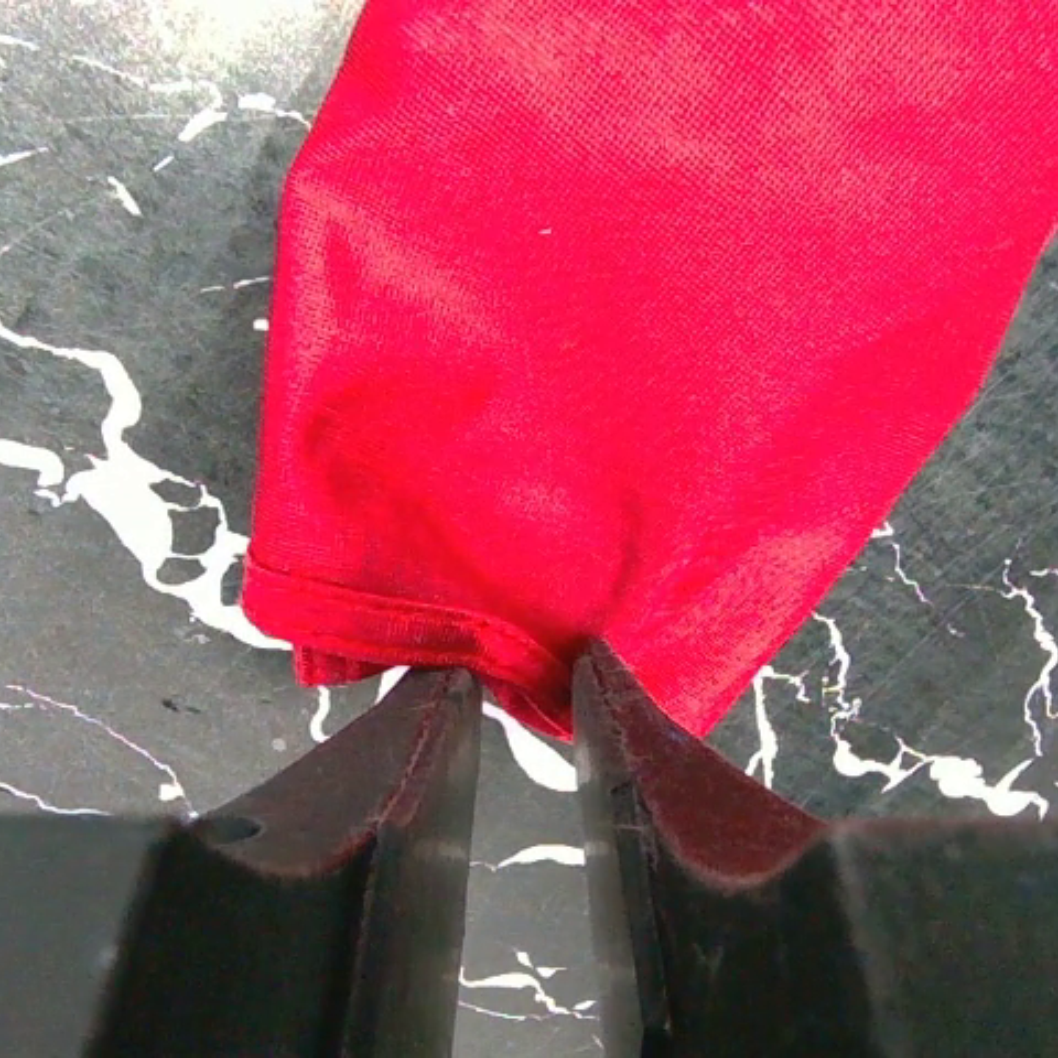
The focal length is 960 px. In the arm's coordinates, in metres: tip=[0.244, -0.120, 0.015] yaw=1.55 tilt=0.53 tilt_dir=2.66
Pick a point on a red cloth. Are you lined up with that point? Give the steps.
Red cloth: pixel (668, 219)
Going straight down, the gripper lands at: (523, 651)
Error right in the image: about 0.014 m
Error up in the image: about 0.065 m
Image right, in the arm's axes = (cos(yaw), sin(yaw)) = (cos(1.55), sin(1.55)) = (0.021, 1.000)
Image up, in the arm's axes = (-sin(yaw), cos(yaw)) = (-1.000, 0.021)
Move = error right * image right + error up * image up = 0.014 * (0.021, 1.000) + 0.065 * (-1.000, 0.021) = (-0.065, 0.015) m
New position = tip + move = (0.244, -0.120) + (-0.065, 0.015) = (0.179, -0.105) m
Length of the move = sqrt((-0.065)^2 + 0.015^2) = 0.067 m
Lined up (within 0.02 m)? 0.067 >= 0.02, so no
